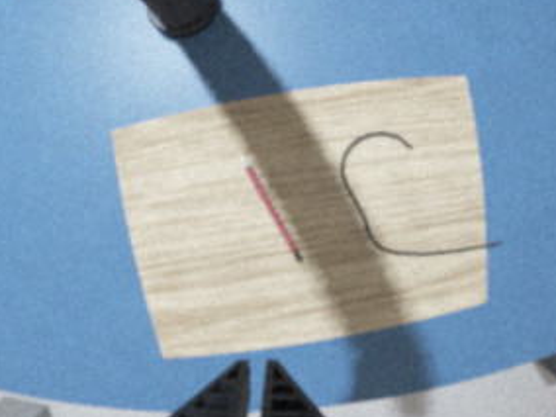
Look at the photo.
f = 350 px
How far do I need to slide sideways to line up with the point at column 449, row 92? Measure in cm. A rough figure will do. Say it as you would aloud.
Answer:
twenty-two centimetres right
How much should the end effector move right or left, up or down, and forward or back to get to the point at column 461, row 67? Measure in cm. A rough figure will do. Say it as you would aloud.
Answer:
twenty-four centimetres right / twenty-three centimetres up / twenty-eight centimetres forward
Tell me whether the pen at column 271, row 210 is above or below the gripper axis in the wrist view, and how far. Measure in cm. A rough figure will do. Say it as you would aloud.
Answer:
four centimetres up
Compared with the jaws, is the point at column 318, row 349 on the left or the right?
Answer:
right
